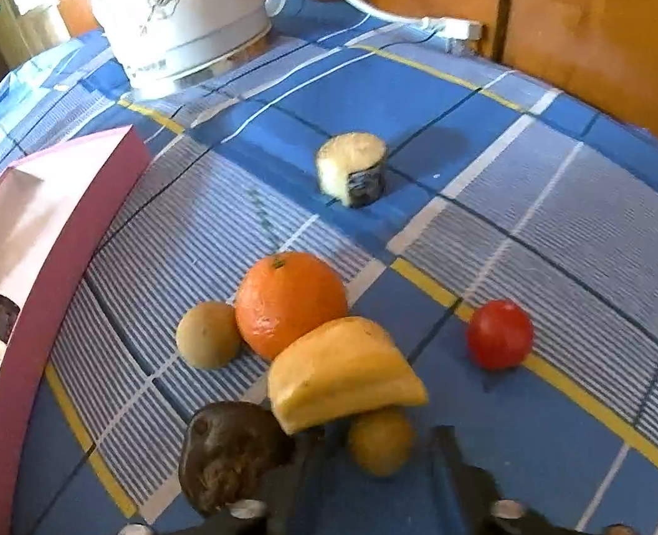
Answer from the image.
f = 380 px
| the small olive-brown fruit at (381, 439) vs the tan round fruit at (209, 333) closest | small olive-brown fruit |
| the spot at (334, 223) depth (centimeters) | 18.1 |
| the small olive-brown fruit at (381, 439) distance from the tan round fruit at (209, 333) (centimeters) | 7.3 |
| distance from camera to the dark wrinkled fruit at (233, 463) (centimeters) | 10.7 |
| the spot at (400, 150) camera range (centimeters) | 20.6 |
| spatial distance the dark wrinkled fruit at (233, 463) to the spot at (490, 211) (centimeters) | 15.8 |
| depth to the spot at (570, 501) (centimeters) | 9.9 |
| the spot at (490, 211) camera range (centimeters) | 17.6 |
